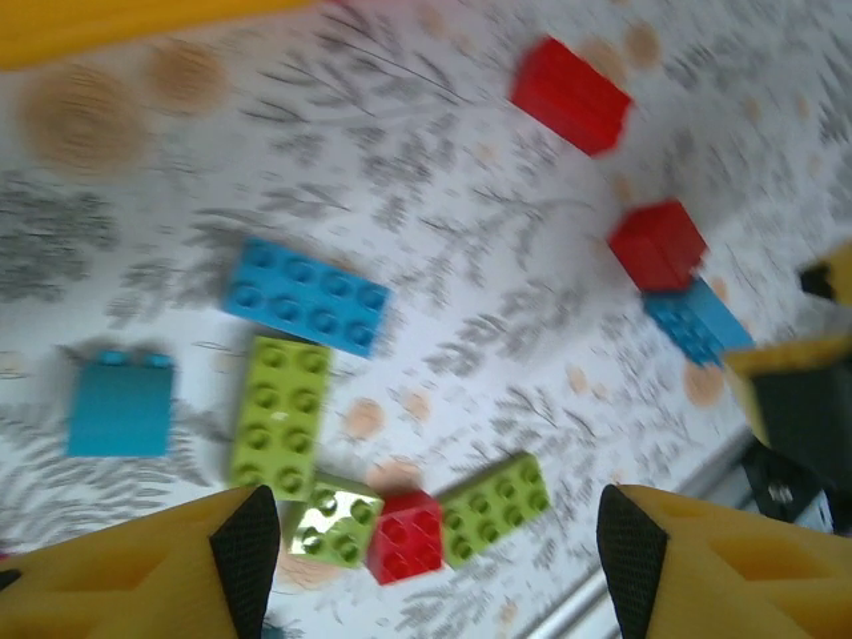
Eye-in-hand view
Give the distance from the end effector fingertips to the green brick seen at (503, 498). Report lengths in m. Around 0.177 m to the green brick seen at (503, 498).
From the wrist camera view, is the blue brick seen at (282, 289) on the gripper's left side? yes
tcp to the blue brick seen at (282, 289) along the approach axis, how far
Report lengths in m. 0.121 m forward.
